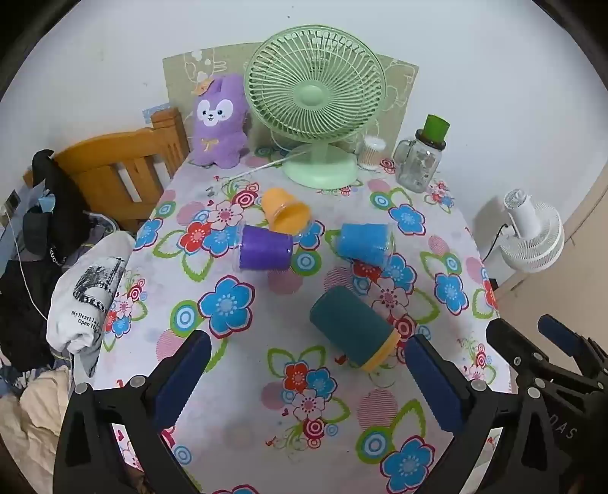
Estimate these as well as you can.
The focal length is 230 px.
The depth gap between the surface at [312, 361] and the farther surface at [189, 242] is 9.0 cm.
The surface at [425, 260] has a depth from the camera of 39.8 cm.
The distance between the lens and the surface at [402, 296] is 35.5 cm.
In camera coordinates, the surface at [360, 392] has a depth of 27.3 cm.
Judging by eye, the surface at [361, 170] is 53.6 cm from the camera.
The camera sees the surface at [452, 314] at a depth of 34.1 cm.
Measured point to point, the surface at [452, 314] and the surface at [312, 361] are 25.3 cm apart.
